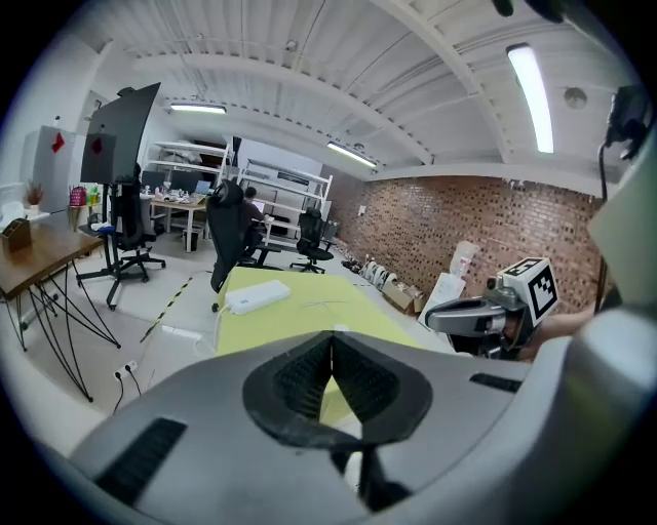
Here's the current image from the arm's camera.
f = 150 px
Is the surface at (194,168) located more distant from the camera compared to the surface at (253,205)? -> Yes
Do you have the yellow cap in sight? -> No
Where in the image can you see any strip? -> (257,296)
